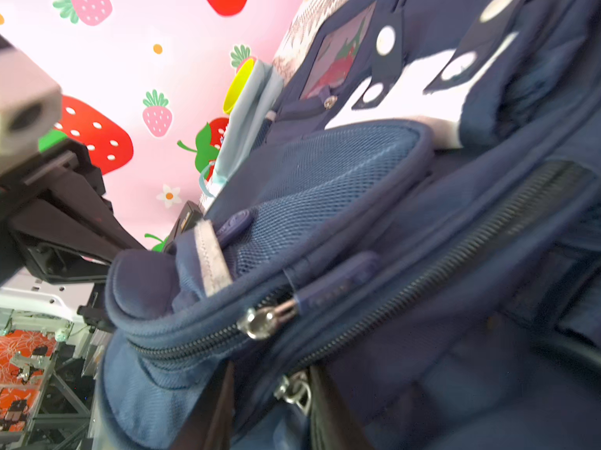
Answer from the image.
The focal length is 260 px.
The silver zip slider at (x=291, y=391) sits 12 millimeters from the gripper's fingertips.
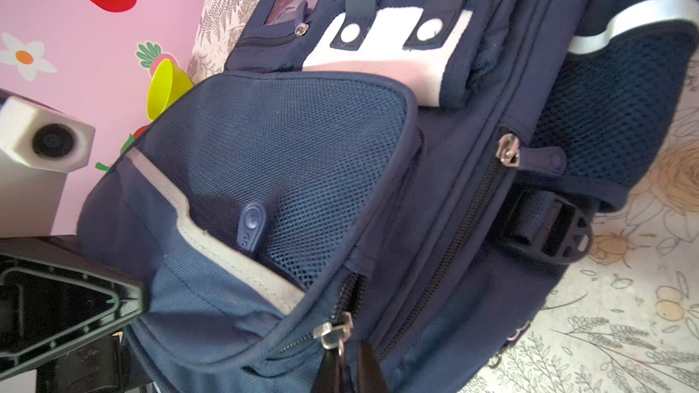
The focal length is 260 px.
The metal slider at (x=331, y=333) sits 21 millimeters from the gripper's fingertips.
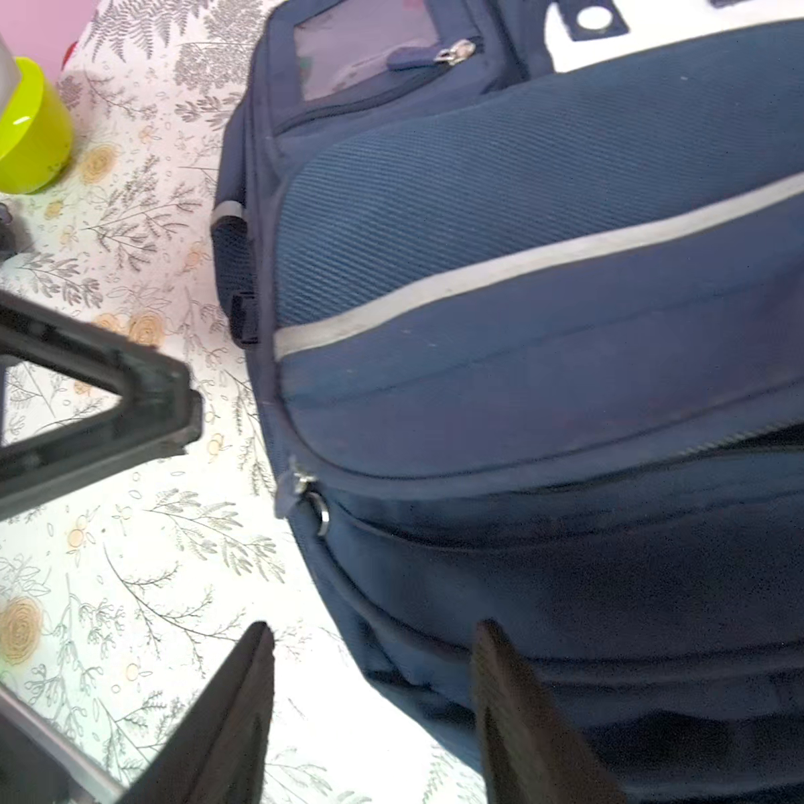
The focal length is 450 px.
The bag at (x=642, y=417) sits 82 millimeters from the gripper's fingertips.
